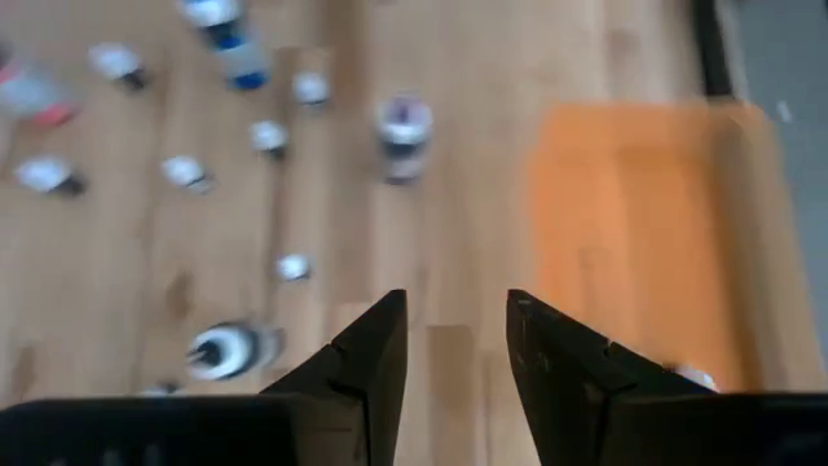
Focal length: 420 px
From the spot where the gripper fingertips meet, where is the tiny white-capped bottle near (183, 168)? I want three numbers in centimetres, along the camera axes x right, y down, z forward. [-18.7, -6.7, 20.2]
